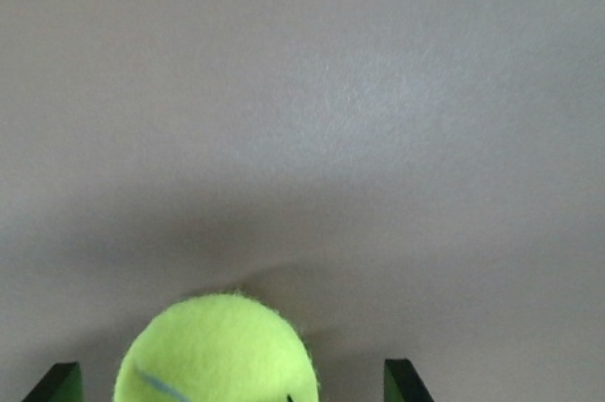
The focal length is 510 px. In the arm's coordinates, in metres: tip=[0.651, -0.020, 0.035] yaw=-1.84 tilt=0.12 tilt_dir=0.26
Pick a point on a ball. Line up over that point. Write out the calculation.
Ball: pixel (215, 397)
Spot straight below the gripper: (233, 370)
Error right in the image: about -0.004 m
Error up in the image: about -0.002 m
Image right, in the arm's axes = (cos(yaw), sin(yaw)) = (cos(-1.84), sin(-1.84)) = (-0.266, -0.964)
Image up, in the arm's axes = (-sin(yaw), cos(yaw)) = (0.964, -0.266)
Move = error right * image right + error up * image up = -0.004 * (-0.266, -0.964) + (-0.002) * (0.964, -0.266) = (-0.001, 0.004) m
Goal = tip + move = (0.651, -0.020) + (-0.001, 0.004) = (0.650, -0.016) m
Length of the move = sqrt((-0.001)^2 + 0.004^2) = 0.004 m
Lined up already (within 0.02 m)? 0.004 < 0.02, so yes
